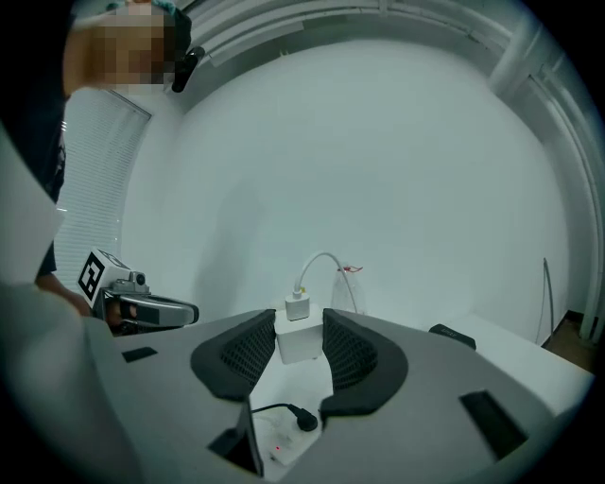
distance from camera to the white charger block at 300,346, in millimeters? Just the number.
98
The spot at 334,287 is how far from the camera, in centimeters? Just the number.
45.9
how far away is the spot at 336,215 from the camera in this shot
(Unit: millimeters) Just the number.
478
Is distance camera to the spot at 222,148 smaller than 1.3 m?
yes
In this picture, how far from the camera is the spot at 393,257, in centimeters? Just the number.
42.0
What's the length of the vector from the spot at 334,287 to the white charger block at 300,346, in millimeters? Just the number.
385
